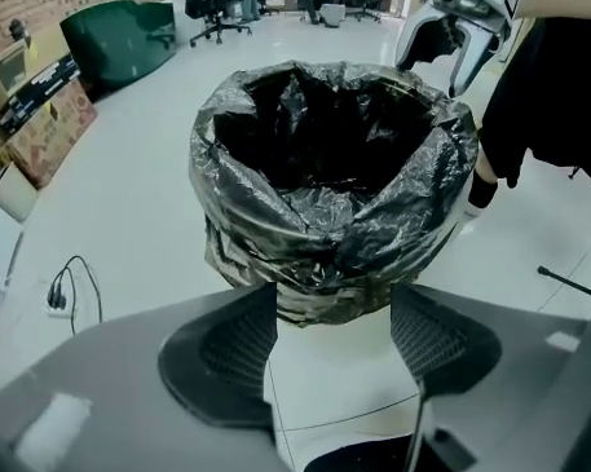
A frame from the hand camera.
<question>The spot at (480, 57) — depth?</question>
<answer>3.3 in</answer>
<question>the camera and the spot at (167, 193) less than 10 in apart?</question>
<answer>nope</answer>
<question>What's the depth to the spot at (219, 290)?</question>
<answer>15.6 in</answer>
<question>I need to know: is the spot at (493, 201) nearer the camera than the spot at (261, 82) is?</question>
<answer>nope</answer>
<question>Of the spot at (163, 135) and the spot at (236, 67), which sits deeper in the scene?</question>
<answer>the spot at (236, 67)</answer>
